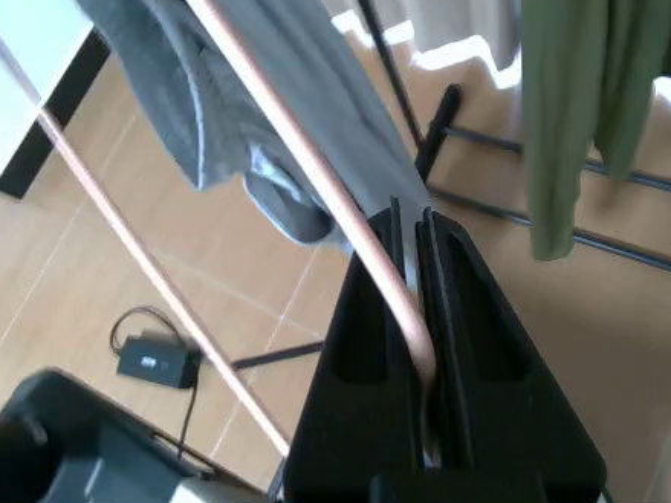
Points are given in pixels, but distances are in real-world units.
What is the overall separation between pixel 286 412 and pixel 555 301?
635 mm

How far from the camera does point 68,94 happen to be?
171.0cm

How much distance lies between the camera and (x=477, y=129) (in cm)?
109.7

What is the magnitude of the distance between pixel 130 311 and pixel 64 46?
0.986 m

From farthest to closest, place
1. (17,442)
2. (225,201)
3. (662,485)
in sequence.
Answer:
(225,201) > (662,485) > (17,442)

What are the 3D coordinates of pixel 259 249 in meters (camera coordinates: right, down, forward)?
(-0.194, -0.005, 1.303)

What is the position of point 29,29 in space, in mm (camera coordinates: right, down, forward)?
(-978, -713, 1662)

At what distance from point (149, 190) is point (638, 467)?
1.375 metres

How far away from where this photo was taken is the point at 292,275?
124.6 centimetres

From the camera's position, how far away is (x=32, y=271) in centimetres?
158.5

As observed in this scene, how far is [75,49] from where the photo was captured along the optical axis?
1.765 metres

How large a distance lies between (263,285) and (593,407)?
0.788 m

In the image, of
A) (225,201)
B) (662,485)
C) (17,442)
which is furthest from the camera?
(225,201)

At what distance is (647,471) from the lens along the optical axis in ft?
2.717

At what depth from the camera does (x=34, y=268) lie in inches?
62.44

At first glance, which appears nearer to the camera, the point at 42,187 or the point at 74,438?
the point at 74,438

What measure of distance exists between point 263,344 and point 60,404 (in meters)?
0.756

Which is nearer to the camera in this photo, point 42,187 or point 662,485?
point 662,485

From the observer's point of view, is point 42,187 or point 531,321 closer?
point 531,321

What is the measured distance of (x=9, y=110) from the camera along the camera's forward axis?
68.25 inches

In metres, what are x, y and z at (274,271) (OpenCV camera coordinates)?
(-0.151, 0.049, 1.269)

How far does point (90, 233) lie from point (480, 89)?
1.176 m

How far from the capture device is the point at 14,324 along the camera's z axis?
1.564 meters
